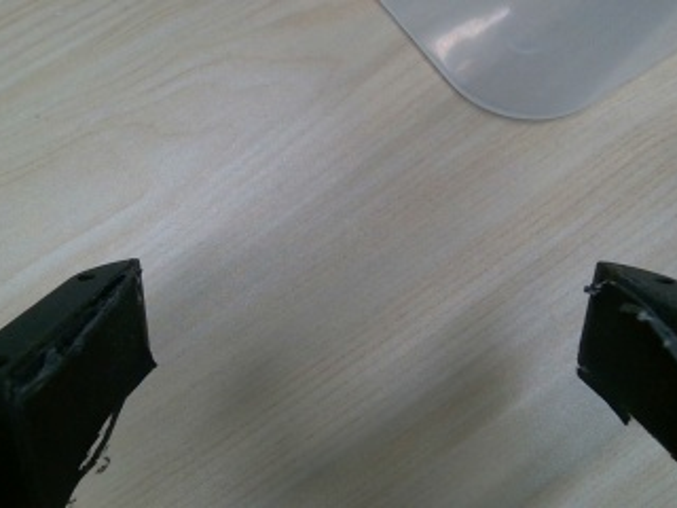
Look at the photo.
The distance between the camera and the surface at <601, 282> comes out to 3.4 inches.
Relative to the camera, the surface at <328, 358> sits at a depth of 4.9 inches.
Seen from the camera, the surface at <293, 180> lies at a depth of 5.4 inches.
